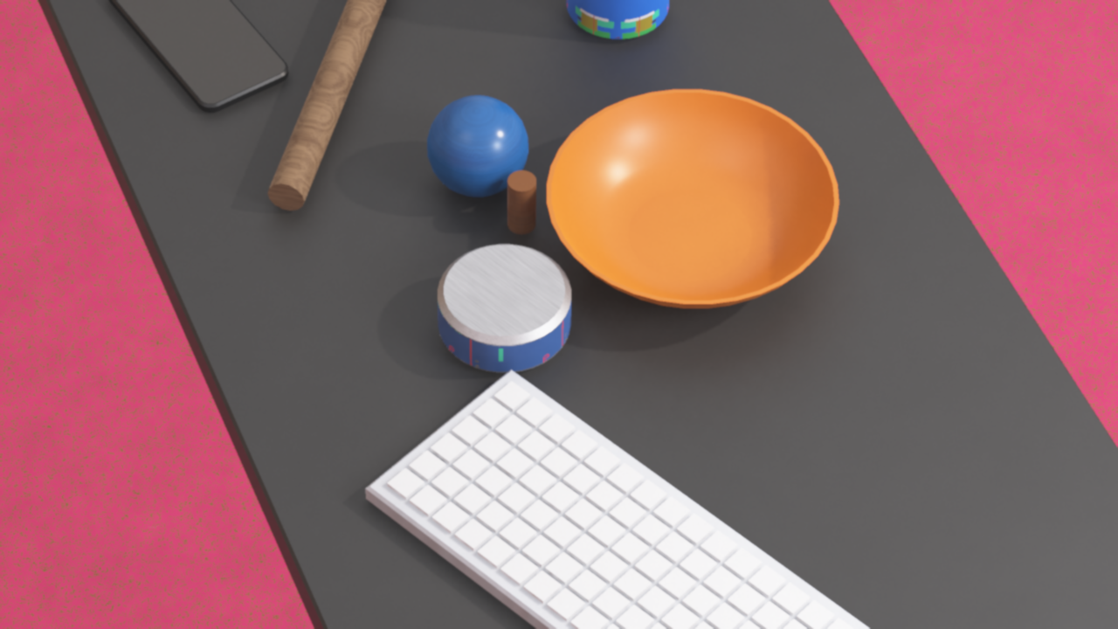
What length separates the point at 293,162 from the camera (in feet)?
7.62

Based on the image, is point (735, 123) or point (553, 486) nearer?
point (553, 486)

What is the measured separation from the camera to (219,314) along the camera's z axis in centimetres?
227.1

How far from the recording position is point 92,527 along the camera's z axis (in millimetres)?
3260

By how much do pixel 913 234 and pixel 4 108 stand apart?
4.983 feet

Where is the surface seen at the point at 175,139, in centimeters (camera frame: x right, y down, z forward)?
(-25.7, -11.7, 237.2)

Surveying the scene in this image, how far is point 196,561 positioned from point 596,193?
40.35 inches

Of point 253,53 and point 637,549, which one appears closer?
point 637,549

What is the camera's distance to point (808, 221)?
230.0 cm

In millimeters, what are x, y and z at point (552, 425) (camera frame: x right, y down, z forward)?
(-4, 68, 2193)

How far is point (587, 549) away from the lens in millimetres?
2131

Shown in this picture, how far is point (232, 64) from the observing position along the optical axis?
2.41m

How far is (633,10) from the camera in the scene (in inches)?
94.96

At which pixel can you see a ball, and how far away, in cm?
(477,145), 229.1 cm

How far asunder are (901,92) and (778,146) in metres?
1.32

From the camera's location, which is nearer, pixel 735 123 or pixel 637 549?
pixel 637 549

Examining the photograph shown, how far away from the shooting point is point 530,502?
2.16m

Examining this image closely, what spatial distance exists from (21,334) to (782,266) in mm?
1309

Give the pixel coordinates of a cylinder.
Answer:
(521, 202)
